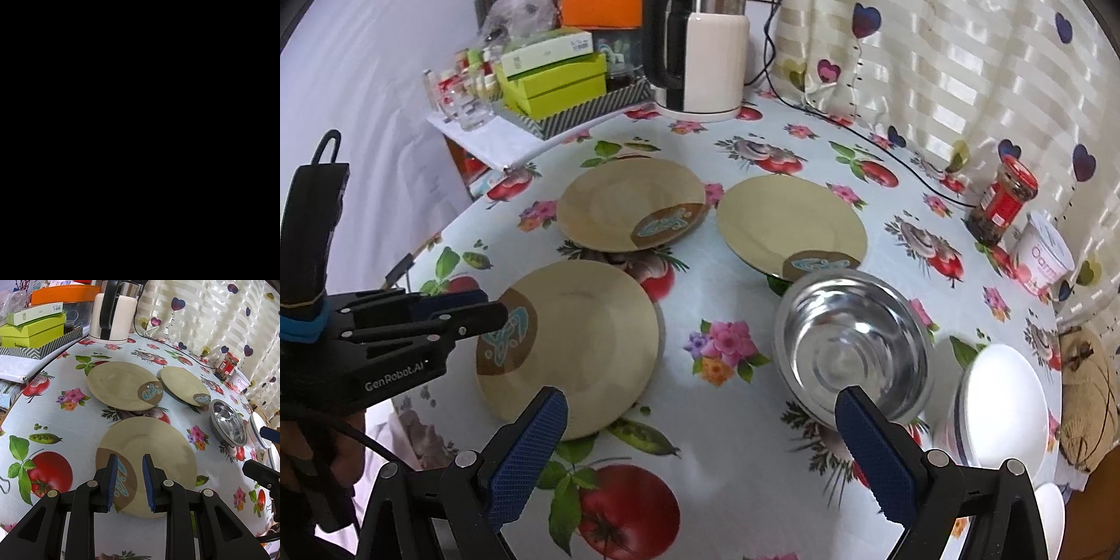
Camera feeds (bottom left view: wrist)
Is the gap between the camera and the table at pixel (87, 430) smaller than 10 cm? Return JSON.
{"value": false}
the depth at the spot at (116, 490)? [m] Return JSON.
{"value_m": 0.137}
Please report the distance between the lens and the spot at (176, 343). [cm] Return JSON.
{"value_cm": 55.7}
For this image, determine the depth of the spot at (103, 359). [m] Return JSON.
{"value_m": 0.308}
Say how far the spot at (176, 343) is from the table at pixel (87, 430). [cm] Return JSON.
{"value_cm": 60.2}
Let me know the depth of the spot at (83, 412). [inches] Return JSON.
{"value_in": 7.8}
